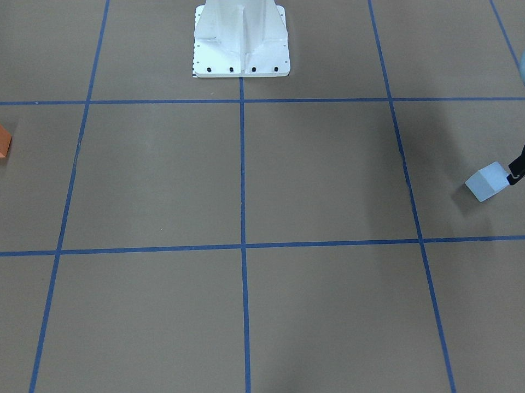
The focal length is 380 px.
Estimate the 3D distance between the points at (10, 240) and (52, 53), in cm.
53.6
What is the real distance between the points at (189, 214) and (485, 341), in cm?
68.2
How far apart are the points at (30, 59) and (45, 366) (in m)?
0.790
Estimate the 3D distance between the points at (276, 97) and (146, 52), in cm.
39.0
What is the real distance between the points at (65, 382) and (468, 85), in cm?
120.9
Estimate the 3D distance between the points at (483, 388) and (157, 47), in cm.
113.3
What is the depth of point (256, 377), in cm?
72.6
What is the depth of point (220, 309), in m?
0.778
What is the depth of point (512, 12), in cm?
118.8
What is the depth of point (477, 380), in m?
0.747
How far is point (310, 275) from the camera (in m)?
0.814
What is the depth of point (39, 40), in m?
1.054
